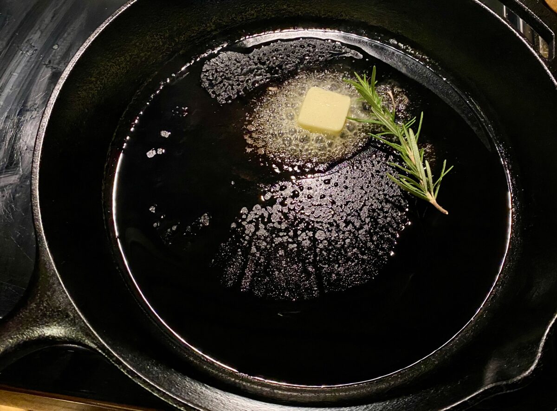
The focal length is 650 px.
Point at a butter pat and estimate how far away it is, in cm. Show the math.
Pixel: (323, 111)
Edges: (298, 116), (349, 107)
Span in pixels = √((349 - 298)² + (116 - 107)²) = 52 px
Real span ≈ 3.2 cm
Distance = focal length × real span / span in pixels = 650 × 3.2 / 52 = 40.0 cm
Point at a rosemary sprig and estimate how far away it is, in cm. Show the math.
Pixel: (406, 146)
Edges: (357, 73), (443, 213)
Span in pixels = √((443 - 357)² + (213 - 73)²) = 164 px
Real span ≈ 9.9 cm
Distance = focal length × real span / span in pixels = 650 × 9.9 / 164 = 39.2 cm
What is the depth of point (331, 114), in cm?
39.8
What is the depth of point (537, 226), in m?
0.404
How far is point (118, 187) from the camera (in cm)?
40.8
